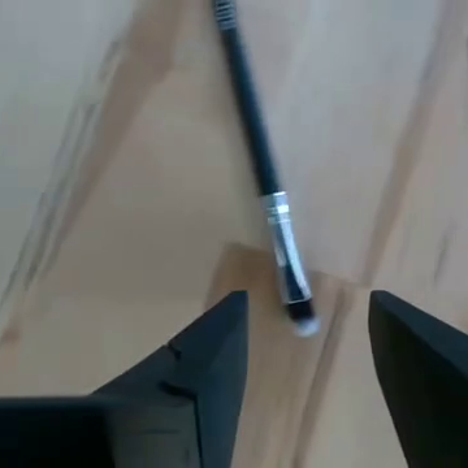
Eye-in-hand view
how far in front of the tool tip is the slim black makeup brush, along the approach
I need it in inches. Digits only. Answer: 0.3
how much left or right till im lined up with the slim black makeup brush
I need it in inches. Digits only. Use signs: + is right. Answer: -0.2
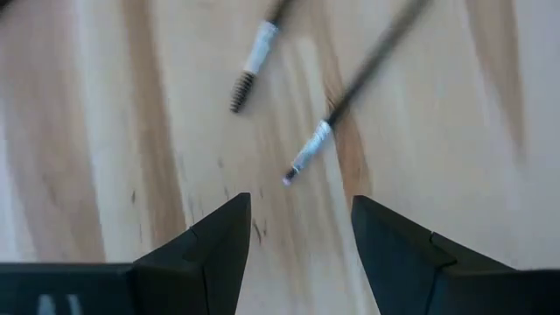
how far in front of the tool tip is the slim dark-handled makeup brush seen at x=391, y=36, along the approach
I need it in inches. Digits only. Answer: 3.4
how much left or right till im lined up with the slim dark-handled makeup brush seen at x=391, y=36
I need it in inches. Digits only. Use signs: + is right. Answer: 2.1
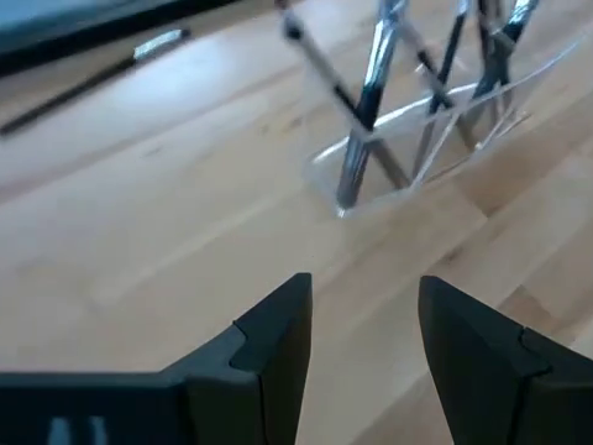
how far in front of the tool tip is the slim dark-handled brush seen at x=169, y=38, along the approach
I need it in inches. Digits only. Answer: 9.5
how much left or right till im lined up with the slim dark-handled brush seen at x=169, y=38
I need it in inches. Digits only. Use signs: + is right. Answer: -5.5
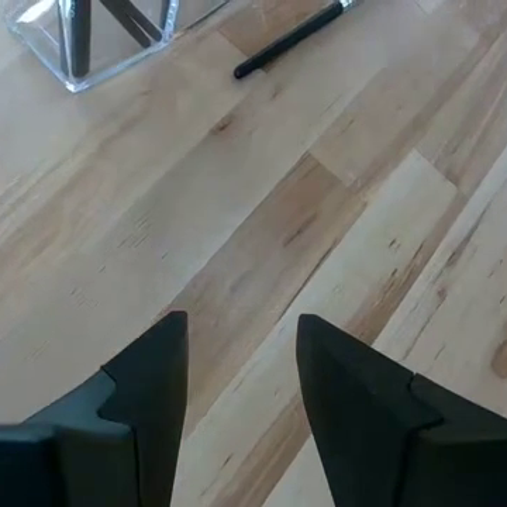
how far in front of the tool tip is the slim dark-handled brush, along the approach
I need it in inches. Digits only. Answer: 7.3
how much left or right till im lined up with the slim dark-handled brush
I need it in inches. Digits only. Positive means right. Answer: 1.4
